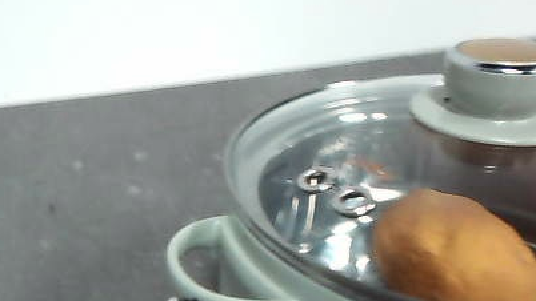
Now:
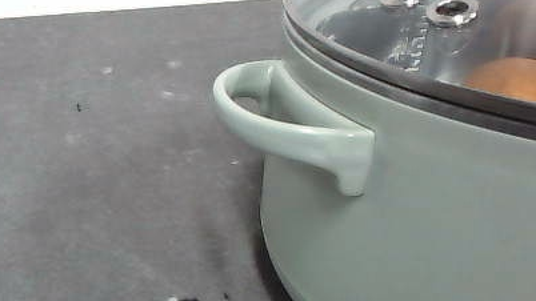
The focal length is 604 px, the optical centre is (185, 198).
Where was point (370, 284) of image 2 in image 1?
out of view
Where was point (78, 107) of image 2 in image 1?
[51, 208]
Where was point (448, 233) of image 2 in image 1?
out of view
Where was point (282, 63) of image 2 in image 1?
[225, 220]
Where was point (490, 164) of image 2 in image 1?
out of view
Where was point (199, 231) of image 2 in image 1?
out of view
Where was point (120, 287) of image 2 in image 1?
out of view
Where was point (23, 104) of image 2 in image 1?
out of view
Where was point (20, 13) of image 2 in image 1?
out of view
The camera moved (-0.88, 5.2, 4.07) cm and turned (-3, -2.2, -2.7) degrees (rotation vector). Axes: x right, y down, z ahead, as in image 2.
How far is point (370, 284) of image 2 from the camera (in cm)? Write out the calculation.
In image 1: out of view, so can't triangulate
Estimated depth ≈ 21.8 cm
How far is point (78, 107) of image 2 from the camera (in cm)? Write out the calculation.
In image 1: (51, 208)
Lens distortion: small
With the camera's turn undone = (51, 208) rotated by (3, 2.2, 2.7) degrees = (75, 171)
Shift in y = 171 − 107 = 64 px
Pixels from centre = 171 − 198 = -27 px
Depth = (focal length × move down − pixels from centre × move ahead) / shift = (604 × 5.2 − (-27) × 4.07) / 64 = (3140.8 − (-109.89)) / 64 = 3250.69 / 64 = 50.8 cm
